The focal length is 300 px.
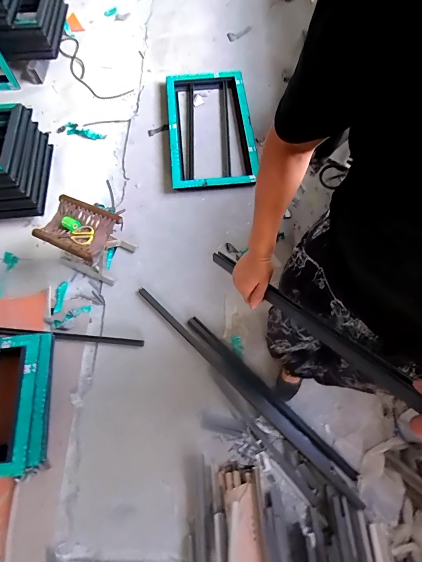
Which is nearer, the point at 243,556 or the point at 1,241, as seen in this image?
the point at 243,556

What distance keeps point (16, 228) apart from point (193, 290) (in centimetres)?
104.6

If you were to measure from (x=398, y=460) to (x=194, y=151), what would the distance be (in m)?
1.793

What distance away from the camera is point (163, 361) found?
1.385 metres

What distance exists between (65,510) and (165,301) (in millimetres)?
913

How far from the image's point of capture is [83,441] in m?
1.227

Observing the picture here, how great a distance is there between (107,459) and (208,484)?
0.412 m

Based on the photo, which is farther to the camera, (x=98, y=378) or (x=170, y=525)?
(x=98, y=378)

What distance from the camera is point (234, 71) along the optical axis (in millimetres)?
1938

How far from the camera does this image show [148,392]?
4.343 feet

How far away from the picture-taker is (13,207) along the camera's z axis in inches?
61.75

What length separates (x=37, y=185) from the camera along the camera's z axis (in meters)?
1.578

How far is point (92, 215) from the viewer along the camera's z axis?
1345 millimetres

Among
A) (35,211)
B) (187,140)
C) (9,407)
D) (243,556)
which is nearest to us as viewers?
(243,556)

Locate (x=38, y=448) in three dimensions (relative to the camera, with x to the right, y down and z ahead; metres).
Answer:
(-0.639, 0.623, 1.114)

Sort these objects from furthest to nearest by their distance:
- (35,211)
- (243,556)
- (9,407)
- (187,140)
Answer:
(187,140), (35,211), (9,407), (243,556)

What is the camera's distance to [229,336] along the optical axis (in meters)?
1.398

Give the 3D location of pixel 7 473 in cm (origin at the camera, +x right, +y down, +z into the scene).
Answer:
(-68.9, 65.2, 101.8)

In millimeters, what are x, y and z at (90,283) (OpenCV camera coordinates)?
(-605, 13, 1513)

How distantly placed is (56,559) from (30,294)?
1.083m

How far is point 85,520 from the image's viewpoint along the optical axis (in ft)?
3.706

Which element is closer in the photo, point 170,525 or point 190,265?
point 170,525

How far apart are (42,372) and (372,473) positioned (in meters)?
1.339
